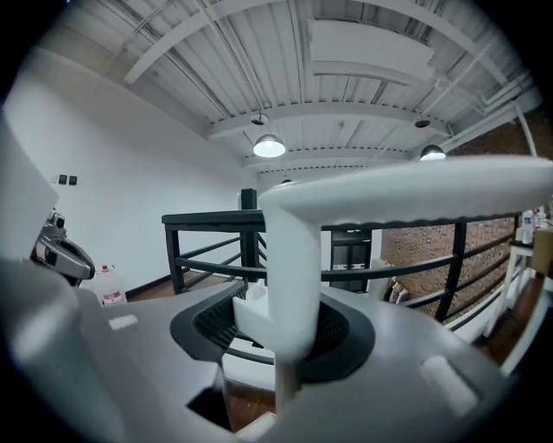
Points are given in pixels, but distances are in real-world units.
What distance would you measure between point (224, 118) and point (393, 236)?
681.1 cm

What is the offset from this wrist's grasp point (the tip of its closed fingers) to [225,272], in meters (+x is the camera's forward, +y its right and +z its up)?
(0.391, -0.187, -0.165)

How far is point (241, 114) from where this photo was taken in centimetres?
218.8

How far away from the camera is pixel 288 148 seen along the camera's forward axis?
12.177 ft

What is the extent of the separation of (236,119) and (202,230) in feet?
8.851

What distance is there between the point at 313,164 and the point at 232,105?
3935 millimetres

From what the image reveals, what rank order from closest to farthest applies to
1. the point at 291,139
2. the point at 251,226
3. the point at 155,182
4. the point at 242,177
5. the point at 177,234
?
the point at 251,226, the point at 177,234, the point at 155,182, the point at 291,139, the point at 242,177

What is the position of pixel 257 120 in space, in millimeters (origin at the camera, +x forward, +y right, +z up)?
(1750, -240, 1530)

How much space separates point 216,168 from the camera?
113.20 inches

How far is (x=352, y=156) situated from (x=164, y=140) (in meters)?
4.667

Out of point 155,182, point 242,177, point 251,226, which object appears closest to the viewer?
point 251,226

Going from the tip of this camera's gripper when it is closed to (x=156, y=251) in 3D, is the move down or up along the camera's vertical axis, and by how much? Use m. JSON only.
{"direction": "down", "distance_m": 0.421}

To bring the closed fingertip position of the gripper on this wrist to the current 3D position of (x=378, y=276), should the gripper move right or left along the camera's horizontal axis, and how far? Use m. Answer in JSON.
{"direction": "right", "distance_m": 0.376}

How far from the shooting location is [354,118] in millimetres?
1805

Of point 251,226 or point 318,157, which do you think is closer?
point 251,226

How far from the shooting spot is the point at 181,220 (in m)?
0.523

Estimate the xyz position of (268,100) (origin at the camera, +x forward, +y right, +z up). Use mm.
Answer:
(1873, -91, 2119)

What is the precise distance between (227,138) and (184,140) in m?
1.376

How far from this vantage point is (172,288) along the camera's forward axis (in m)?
1.473

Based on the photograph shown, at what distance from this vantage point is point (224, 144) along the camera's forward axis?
3055mm

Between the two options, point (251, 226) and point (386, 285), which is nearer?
point (251, 226)

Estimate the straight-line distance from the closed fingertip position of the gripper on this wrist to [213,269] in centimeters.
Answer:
50.0

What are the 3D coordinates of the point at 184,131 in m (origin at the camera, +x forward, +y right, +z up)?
(1.821, -1.599, 1.583)

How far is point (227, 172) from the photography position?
3.350 meters

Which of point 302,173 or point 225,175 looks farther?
point 302,173

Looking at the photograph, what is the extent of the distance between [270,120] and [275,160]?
1961 millimetres

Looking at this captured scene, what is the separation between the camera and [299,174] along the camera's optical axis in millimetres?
5570
